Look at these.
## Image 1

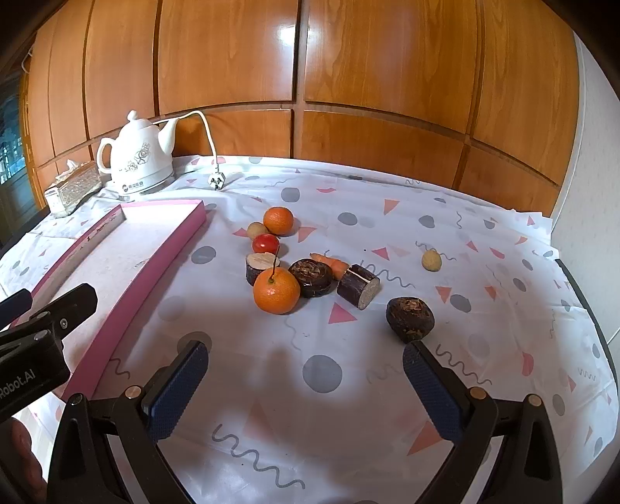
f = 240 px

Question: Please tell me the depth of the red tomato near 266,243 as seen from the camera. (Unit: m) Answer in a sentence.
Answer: The distance between the lens and the red tomato near 266,243 is 0.258 m.

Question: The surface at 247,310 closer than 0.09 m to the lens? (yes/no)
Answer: No.

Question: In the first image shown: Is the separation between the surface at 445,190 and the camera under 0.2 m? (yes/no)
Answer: No.

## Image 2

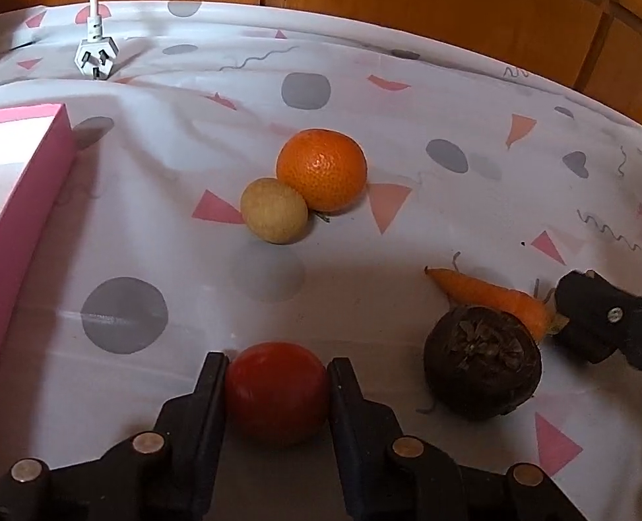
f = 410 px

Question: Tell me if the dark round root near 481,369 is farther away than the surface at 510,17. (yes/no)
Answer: No.

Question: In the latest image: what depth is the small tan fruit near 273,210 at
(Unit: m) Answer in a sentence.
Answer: The depth of the small tan fruit near 273,210 is 0.152 m.

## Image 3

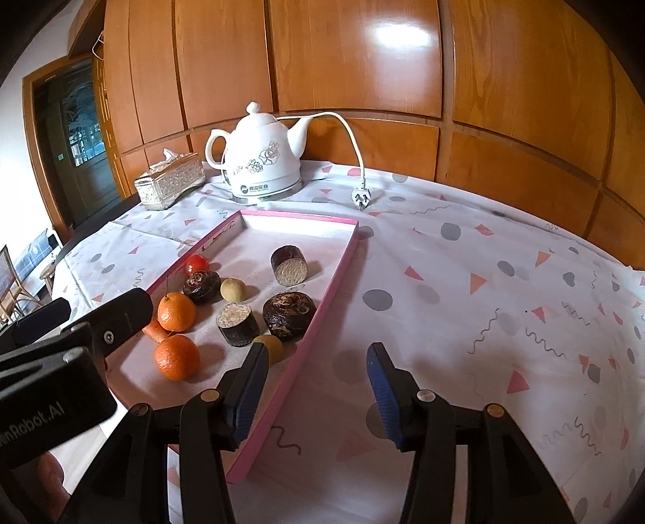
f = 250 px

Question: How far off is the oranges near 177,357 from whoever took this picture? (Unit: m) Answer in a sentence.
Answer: The z-distance from the camera to the oranges near 177,357 is 0.162 m.

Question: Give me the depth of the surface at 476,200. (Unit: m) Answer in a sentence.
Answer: The estimated depth of the surface at 476,200 from the camera is 0.394 m.

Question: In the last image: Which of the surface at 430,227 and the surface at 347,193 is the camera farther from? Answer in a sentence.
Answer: Measured from the camera, the farther of the surface at 430,227 and the surface at 347,193 is the surface at 347,193.

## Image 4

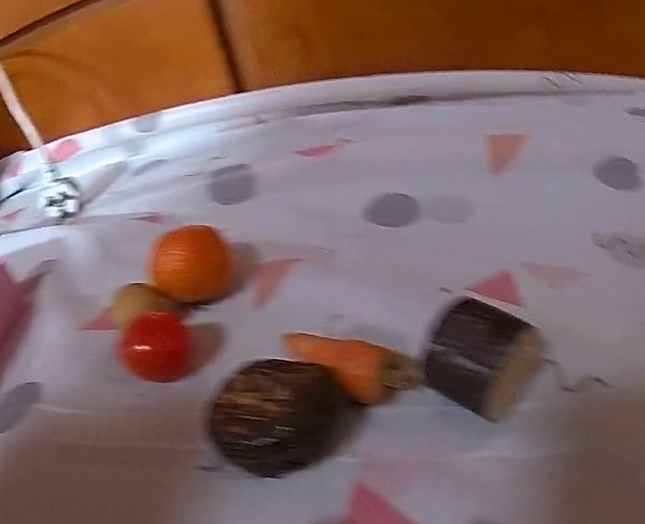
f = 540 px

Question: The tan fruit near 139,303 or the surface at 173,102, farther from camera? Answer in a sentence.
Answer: Of the tan fruit near 139,303 and the surface at 173,102, the one with the larger depth is the surface at 173,102.

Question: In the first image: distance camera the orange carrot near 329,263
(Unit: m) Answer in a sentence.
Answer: Along the camera's viewing axis, the orange carrot near 329,263 is 0.249 m out.

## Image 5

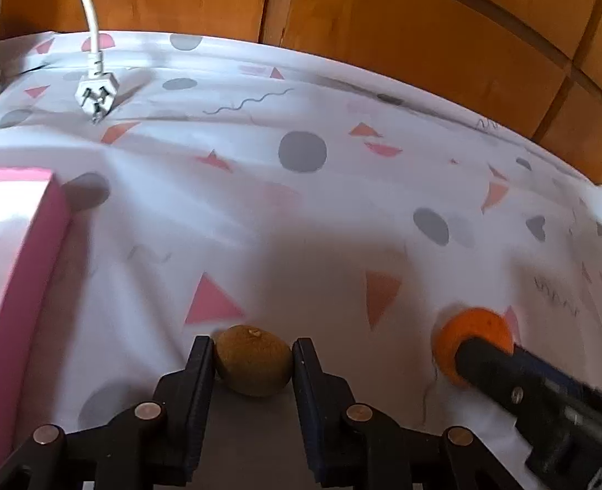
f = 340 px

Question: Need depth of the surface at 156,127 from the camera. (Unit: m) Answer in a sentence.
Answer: In camera coordinates, the surface at 156,127 has a depth of 0.194 m.

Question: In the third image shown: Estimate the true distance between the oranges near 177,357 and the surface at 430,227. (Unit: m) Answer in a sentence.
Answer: The oranges near 177,357 and the surface at 430,227 sit about 0.350 m from each other.

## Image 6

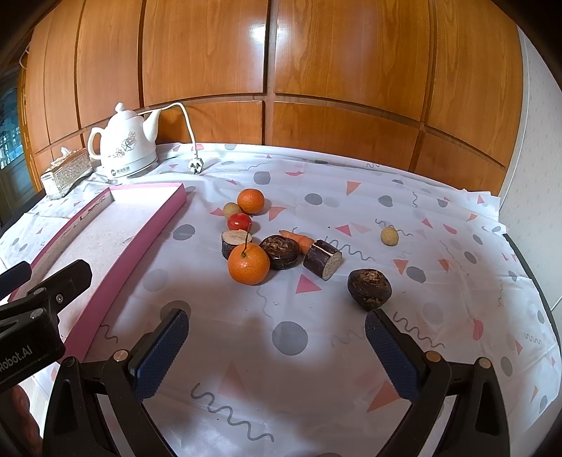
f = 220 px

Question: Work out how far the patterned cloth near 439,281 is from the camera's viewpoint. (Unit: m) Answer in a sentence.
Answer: Along the camera's viewing axis, the patterned cloth near 439,281 is 0.223 m out.

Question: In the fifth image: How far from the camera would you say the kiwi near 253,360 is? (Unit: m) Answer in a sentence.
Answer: The distance between the camera and the kiwi near 253,360 comes out to 0.102 m.

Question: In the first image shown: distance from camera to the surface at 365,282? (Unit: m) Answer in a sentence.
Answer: The camera sees the surface at 365,282 at a depth of 0.205 m.

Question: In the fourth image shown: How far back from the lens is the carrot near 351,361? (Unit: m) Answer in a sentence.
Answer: The depth at the carrot near 351,361 is 0.177 m.

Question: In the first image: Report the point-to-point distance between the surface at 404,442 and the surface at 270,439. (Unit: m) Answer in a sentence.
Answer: The actual distance between the surface at 404,442 and the surface at 270,439 is close to 0.092 m.

